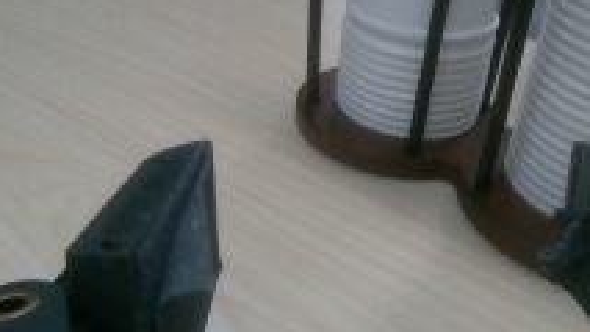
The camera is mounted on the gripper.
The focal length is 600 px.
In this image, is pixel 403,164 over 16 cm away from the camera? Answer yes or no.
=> Yes.
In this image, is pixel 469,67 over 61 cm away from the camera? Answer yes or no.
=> No.
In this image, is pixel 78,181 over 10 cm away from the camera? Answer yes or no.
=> Yes.
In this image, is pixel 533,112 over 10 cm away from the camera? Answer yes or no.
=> Yes.
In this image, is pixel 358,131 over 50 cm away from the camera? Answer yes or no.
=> No.
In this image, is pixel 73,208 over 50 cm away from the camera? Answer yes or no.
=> No.
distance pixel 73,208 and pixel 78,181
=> 1.9 cm.
